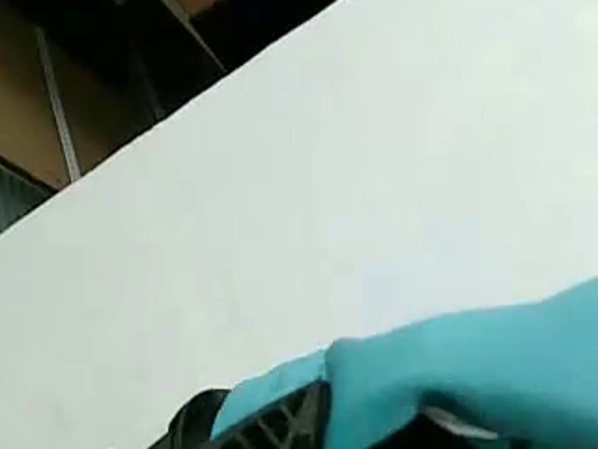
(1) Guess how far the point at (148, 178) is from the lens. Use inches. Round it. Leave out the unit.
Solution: 23
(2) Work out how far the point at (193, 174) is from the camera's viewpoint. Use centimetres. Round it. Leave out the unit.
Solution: 56
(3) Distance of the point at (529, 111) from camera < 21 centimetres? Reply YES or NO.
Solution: NO
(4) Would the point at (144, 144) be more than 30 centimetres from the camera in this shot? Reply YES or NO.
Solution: YES
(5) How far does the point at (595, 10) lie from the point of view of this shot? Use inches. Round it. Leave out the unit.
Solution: 18
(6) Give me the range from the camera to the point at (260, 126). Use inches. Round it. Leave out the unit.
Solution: 22
